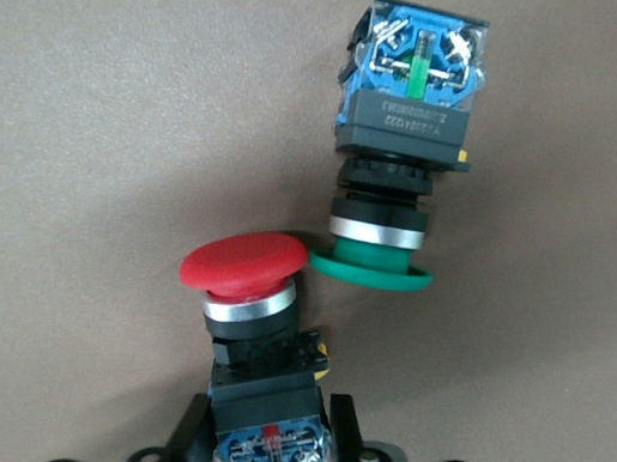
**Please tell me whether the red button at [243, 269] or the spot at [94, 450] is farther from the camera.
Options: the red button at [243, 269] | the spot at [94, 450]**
the spot at [94, 450]

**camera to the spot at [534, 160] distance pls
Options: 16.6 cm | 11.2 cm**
16.6 cm

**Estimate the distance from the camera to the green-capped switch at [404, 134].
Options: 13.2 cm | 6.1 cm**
13.2 cm

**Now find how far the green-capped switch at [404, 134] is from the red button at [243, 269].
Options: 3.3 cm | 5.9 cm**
5.9 cm

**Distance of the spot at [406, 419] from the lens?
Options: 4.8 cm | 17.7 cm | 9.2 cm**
17.7 cm

